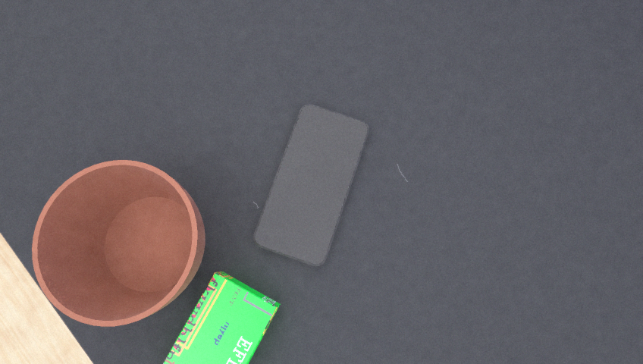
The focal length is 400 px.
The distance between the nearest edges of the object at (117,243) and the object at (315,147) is 4 cm.
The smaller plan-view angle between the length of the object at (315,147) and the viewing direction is 20°.
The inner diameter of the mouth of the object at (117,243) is 12 cm.
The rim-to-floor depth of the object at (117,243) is 7 cm.
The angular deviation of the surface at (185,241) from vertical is 90°.
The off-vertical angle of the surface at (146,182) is 15°.
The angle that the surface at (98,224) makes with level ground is 70°.
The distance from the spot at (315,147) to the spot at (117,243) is 20 cm.
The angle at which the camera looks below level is 79°.
